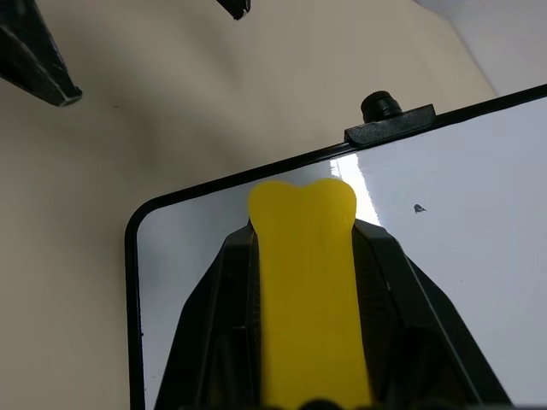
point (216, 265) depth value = 8 centimeters
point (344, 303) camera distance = 8 centimeters
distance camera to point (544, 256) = 10 centimeters
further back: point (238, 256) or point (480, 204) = point (480, 204)
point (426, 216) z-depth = 11 centimeters
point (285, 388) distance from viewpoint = 7 centimeters
